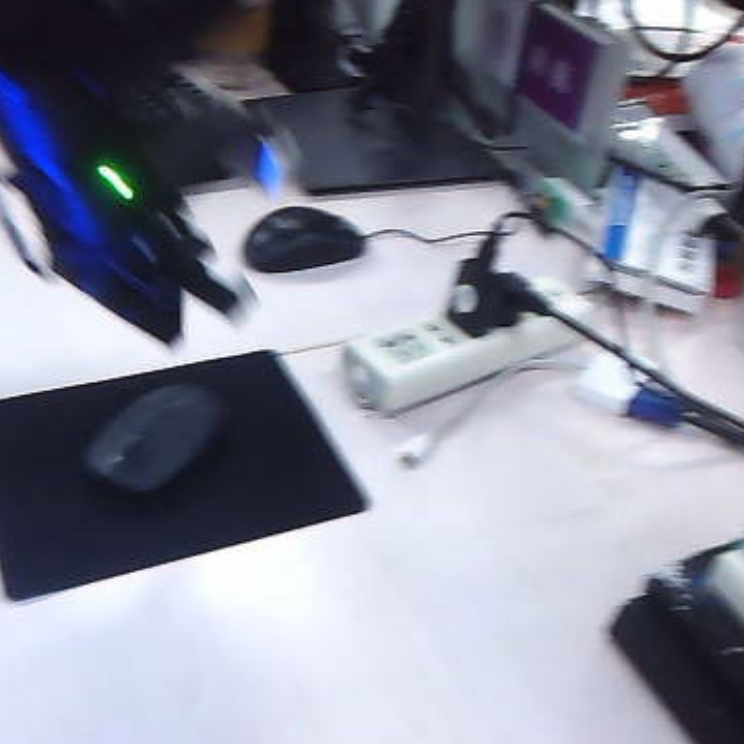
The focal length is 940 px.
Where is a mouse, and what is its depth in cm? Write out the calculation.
Location: (298, 238)
Endpoints: (246, 239), (364, 239)
Size in pixels = 364 − 246 = 118 px
True size ≈ 10.3 cm
Depth = focal length × true size ÷ size in pixels = 940 × 10.3 ÷ 118 = 82.1 cm
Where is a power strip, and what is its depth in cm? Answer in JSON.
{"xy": [399, 368], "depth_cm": 64.0}
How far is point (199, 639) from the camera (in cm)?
50.1
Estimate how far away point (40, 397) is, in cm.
64.2
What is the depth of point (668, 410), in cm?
66.3
